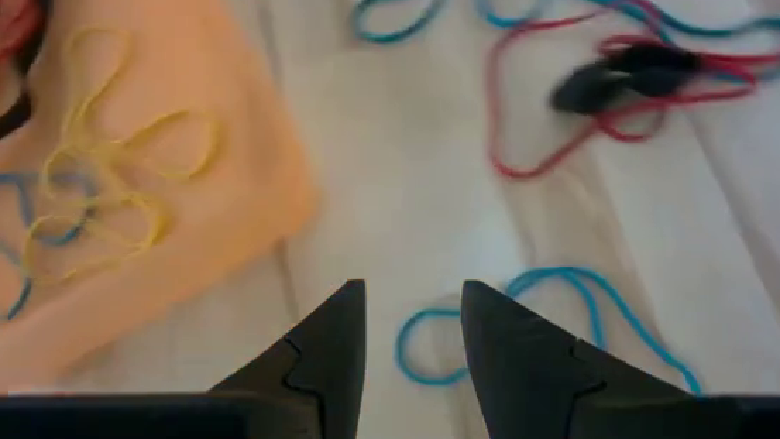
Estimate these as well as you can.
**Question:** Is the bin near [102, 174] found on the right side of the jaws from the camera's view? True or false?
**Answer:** false

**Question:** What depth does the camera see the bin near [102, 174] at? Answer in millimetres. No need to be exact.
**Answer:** approx. 225 mm

